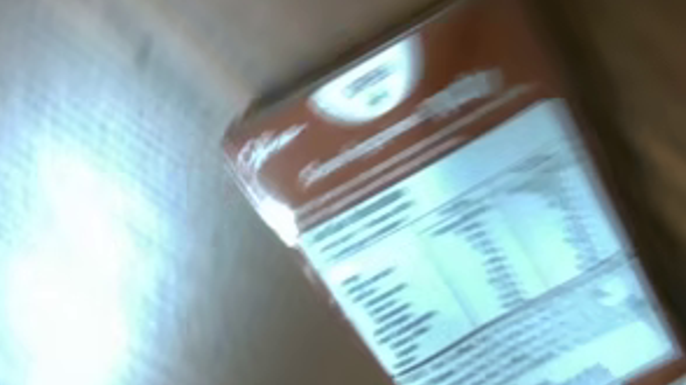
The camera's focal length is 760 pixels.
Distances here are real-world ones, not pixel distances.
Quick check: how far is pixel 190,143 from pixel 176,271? 3.8cm.
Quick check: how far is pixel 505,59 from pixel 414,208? 4.1cm.
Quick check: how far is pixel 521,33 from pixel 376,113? 3.7cm.
